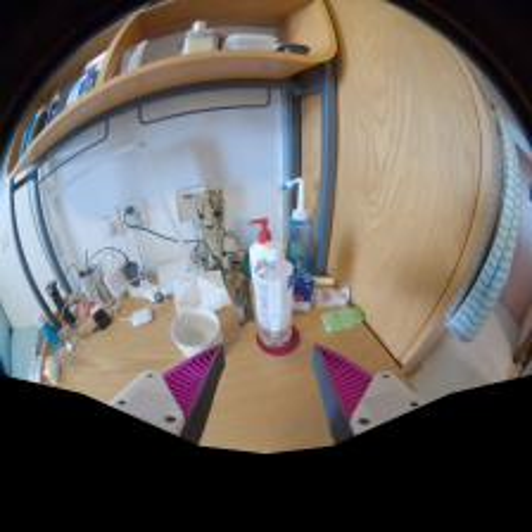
Question: Can you estimate how wide the white bottle located at [274, 274] actually is?
Answer: 4.7 cm.

Question: Looking at this photo, what's the depth of the red cap?
Answer: 40.9 cm.

Question: Camera distance of the white bottle located at [274, 274]?
Answer: 27.3 cm.

Question: How much is the distance from the white bottle located at [274, 274] to the red cap located at [264, 236]?
Answer: 15.3 cm.

